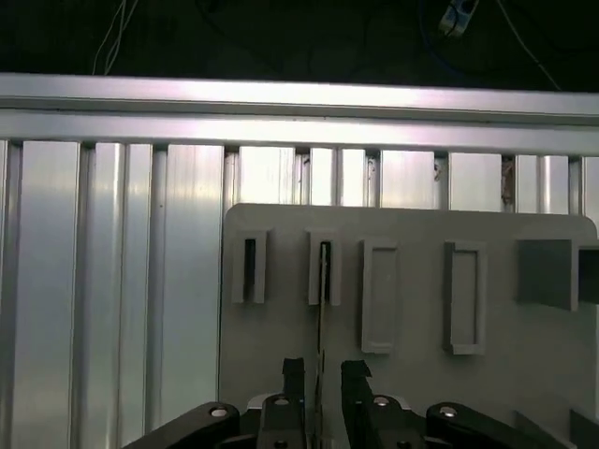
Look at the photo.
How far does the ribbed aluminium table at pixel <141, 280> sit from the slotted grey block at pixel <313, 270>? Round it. It's about 10 cm.
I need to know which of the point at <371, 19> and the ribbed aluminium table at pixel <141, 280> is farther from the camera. Farther: the point at <371, 19>
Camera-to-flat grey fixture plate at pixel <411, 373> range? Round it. I'd say 20 cm.
